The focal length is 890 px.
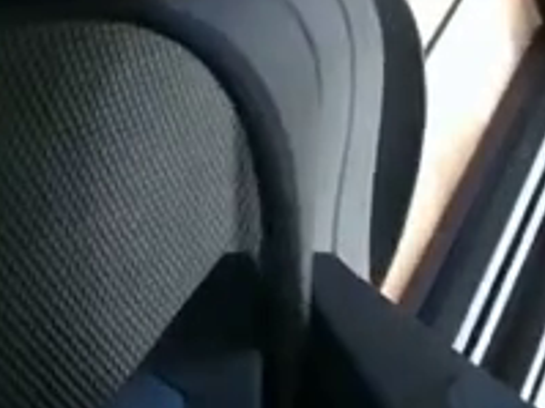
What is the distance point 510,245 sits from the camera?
0.293 metres

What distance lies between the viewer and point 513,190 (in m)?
0.297

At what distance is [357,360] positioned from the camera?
0.256 ft

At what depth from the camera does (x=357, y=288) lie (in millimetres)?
96

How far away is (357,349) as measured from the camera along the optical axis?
8.1 centimetres

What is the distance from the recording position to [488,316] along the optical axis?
28.1 cm
